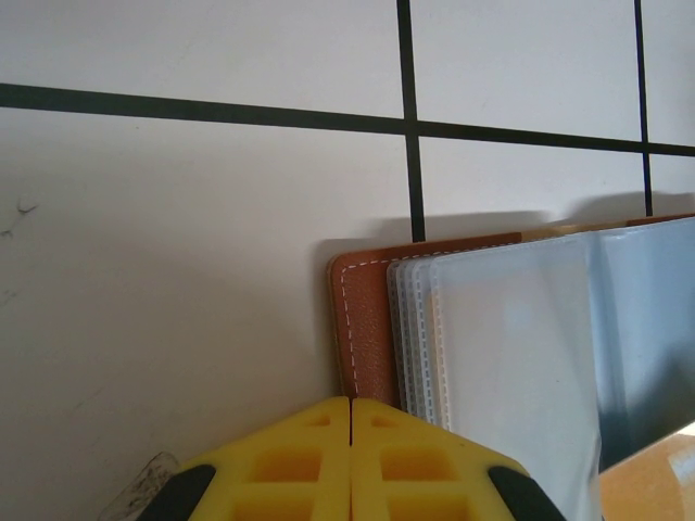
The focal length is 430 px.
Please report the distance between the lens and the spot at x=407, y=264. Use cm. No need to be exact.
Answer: 9 cm
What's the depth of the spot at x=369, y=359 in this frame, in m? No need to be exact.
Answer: 0.09 m
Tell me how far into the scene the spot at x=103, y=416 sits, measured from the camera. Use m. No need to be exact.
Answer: 0.08 m
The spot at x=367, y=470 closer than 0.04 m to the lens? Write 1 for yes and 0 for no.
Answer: 0
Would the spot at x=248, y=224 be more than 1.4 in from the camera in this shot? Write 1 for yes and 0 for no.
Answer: 1
